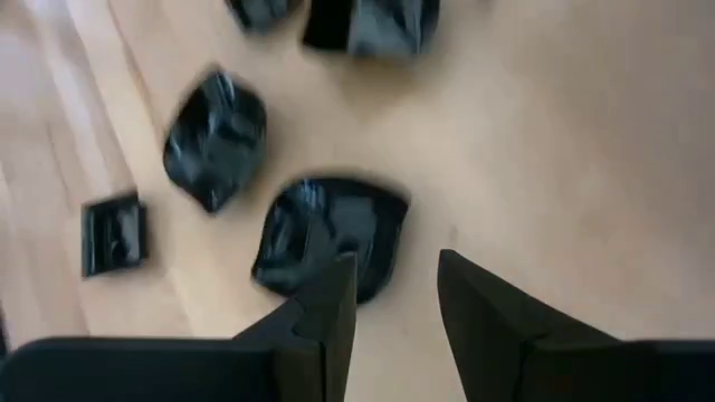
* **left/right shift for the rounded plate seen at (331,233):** left by 2.8 cm
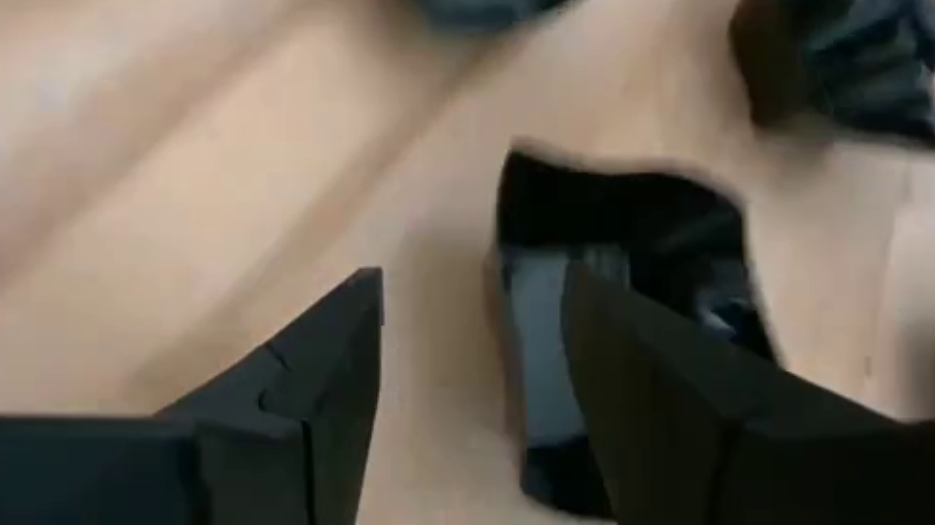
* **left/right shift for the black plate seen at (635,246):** right by 4.9 cm
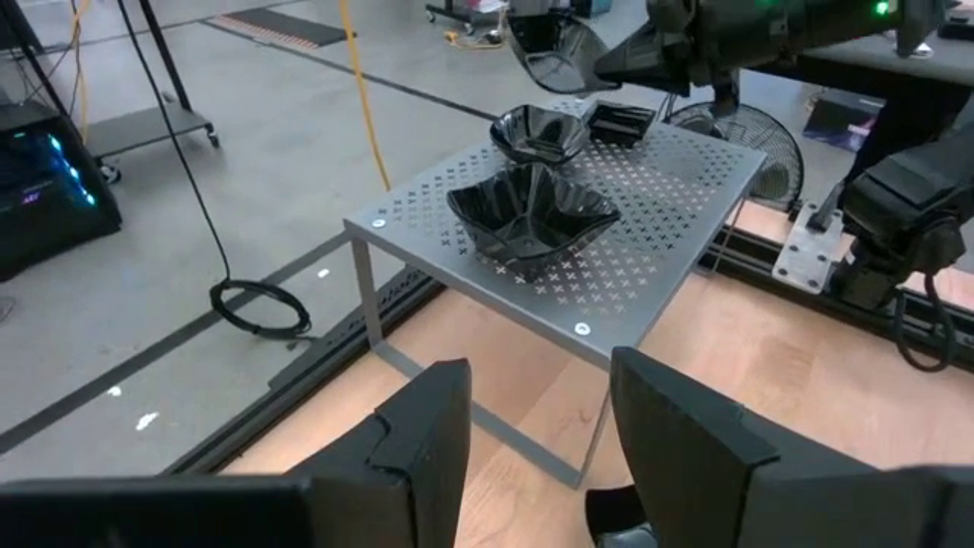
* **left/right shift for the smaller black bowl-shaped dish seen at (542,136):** right by 3.1 cm
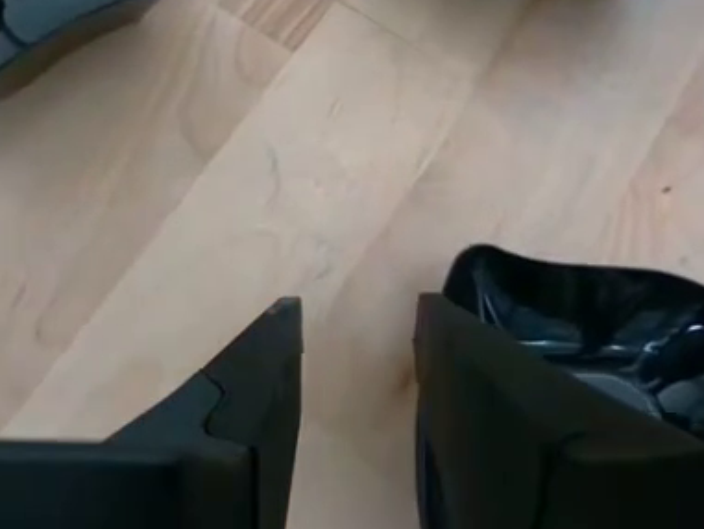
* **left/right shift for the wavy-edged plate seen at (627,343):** right by 6.1 cm
